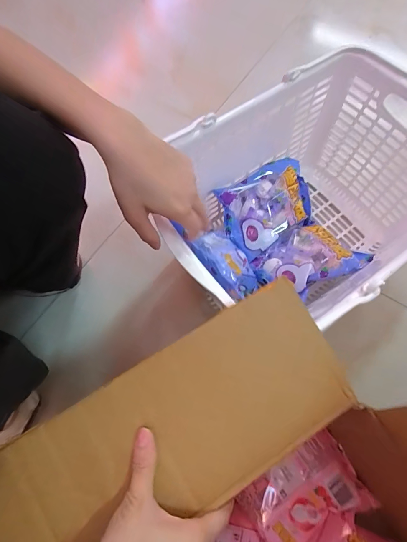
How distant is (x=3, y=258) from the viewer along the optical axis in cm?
31.6

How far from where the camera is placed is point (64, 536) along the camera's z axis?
25.7 centimetres

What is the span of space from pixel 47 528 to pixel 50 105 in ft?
1.209

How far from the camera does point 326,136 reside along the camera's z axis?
58.6 centimetres

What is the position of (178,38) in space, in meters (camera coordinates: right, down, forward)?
(-0.085, -0.790, 1.040)

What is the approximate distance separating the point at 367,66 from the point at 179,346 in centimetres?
51.0

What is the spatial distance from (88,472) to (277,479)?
26.9 cm

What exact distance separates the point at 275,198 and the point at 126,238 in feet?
0.980

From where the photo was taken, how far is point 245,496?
1.369 ft

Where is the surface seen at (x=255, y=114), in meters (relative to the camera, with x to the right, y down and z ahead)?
(0.077, -0.234, 0.458)

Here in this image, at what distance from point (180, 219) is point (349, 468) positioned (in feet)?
1.348

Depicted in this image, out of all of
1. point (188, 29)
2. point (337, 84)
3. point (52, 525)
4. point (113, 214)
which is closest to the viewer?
point (52, 525)

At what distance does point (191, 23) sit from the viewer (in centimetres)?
99.0

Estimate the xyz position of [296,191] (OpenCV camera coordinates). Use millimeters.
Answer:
(170, -145, 557)

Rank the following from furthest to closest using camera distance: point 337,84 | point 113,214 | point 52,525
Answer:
point 113,214, point 337,84, point 52,525

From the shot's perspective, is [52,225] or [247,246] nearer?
[52,225]

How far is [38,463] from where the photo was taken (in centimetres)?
26.6

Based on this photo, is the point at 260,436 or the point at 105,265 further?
the point at 105,265

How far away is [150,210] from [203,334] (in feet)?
0.438

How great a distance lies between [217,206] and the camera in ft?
1.916

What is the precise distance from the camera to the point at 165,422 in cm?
28.7

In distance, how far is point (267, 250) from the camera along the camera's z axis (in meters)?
0.566

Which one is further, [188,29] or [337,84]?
[188,29]
